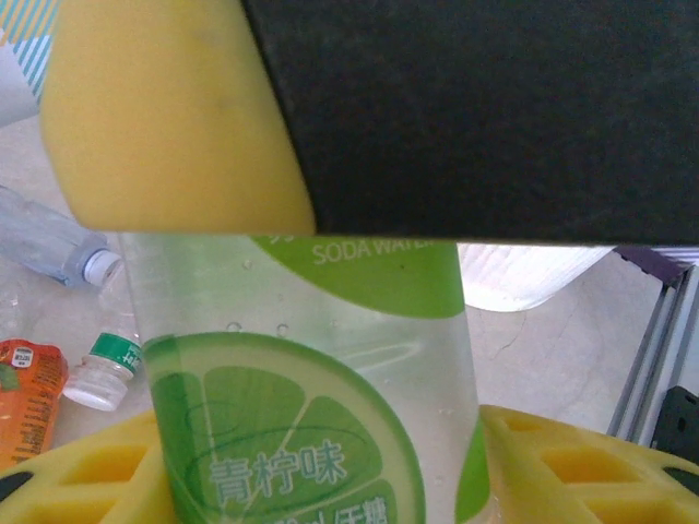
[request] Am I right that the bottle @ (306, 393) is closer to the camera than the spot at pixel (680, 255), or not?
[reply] Yep.
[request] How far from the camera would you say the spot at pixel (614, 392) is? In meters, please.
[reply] 0.427
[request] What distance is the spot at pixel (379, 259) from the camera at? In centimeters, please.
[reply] 5.9
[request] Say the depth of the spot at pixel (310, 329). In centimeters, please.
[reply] 5.6
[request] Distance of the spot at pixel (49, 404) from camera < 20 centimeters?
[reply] Nope.
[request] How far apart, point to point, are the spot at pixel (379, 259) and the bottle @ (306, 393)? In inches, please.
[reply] 0.8
